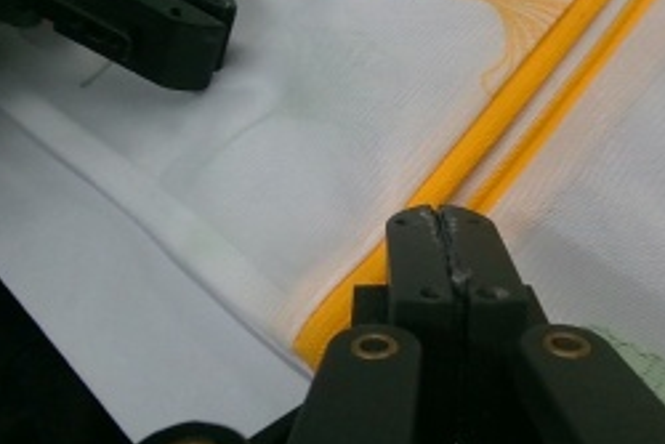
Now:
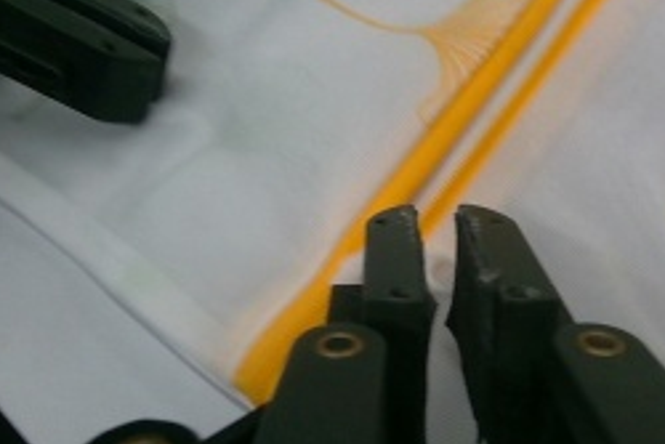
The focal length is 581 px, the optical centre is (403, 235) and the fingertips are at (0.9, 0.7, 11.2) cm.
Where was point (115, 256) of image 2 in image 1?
[179, 221]
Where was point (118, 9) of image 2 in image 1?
out of view
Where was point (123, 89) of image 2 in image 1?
[188, 55]
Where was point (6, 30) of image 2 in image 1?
out of view
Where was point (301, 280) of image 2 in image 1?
[361, 250]
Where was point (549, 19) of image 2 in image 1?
out of view
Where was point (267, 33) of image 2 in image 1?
out of view
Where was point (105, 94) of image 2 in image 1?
[170, 60]
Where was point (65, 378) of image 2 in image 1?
[130, 337]
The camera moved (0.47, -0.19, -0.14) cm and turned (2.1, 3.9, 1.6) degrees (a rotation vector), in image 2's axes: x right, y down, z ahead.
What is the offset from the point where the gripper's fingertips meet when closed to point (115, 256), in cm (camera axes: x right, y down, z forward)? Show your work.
In image 1: (179, 221)
Lens distortion: small
Without the rotation = (179, 221) rotated by (-2.1, -3.9, -1.6) degrees = (132, 249)
Disparity in x = 132 - 115 = 17 px
Pixels from centre = 132 - 403 = -271 px
Depth = (focal length × move right - pixels from centre × move ahead) / disparity = (581 × 0.47 - (-271) × (-0.14)) / 17 = (273.07 - 37.94) / 17 = 235.13 / 17 = 13.8 cm
Right of the camera = (x - centre x) × depth / focal length = (115 - 403) × 13.8 / 581 = -6.8 cm
Down from the camera = (y - centre y) × depth / focal length = (256 - 235) × 13.8 / 581 = 0.5 cm
From the fingertips = (right, down, depth) - fingertips = (-6.8, 0.5, 13.8) - (0.9, 0.7, 11.2) = (-7.7, -0.2, 2.6) cm
Between the fingers? no
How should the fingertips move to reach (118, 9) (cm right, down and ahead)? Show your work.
In image 1: out of view, so can't triangulate
Depth ≈ 14.7 cm
Right of the camera = (x - centre x) × depth / focal length = (118 - 403) × 14.7 / 581 = -7.2 cm
Down from the camera = (y - centre y) × depth / focal length = (9 - 235) × 14.7 / 581 = -5.7 cm
From the fingertips = (right, down, depth) - fingertips = (-7.2, -5.7, 14.7) - (0.9, 0.7, 11.2) = (-8.1, -6.4, 3.5) cm
Between the fingers? no
